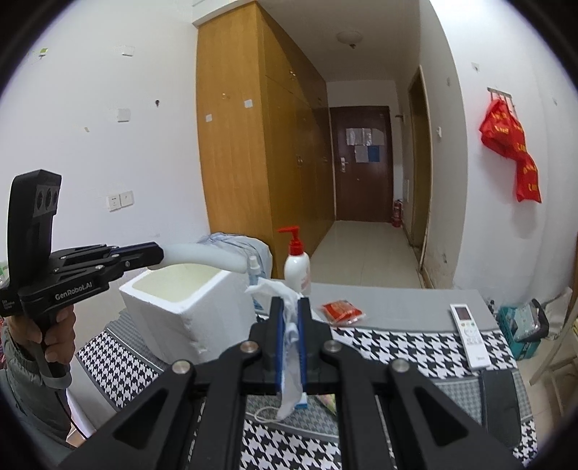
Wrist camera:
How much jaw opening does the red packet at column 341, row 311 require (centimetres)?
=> 6.9
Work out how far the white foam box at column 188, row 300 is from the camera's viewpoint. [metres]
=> 0.264
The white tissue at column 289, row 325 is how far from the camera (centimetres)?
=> 10.5
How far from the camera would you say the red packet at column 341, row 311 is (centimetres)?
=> 43.0
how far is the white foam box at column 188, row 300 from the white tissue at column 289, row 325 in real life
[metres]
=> 0.210
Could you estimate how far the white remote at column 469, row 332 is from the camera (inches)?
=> 11.7
